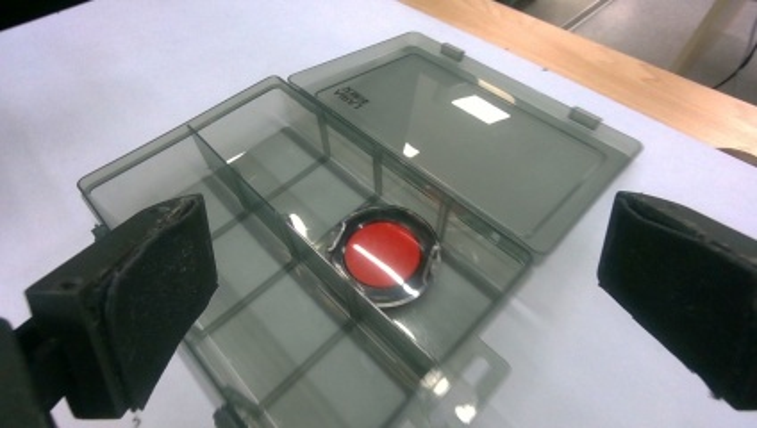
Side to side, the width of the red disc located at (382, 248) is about 4.0 centimetres.
